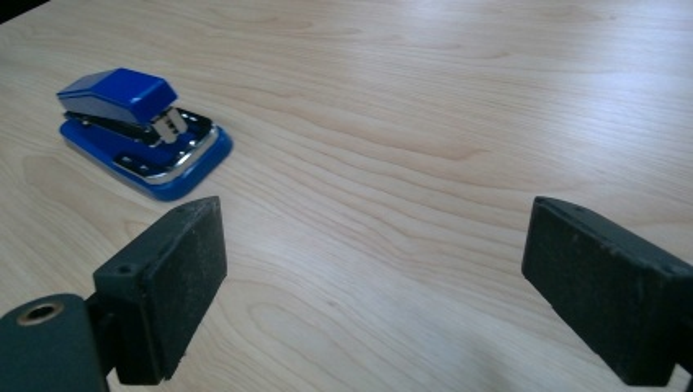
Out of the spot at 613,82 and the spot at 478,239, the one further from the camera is the spot at 613,82.
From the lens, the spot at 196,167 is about 20.3 cm away.
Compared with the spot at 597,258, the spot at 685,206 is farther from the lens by 7.8 cm.
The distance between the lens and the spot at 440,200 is 17.2 cm.
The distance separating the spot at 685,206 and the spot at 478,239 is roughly 8.8 cm.
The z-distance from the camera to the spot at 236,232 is 18.0 cm.
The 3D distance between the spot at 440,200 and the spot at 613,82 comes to 13.3 cm.
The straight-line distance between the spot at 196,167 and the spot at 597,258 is 19.1 cm.
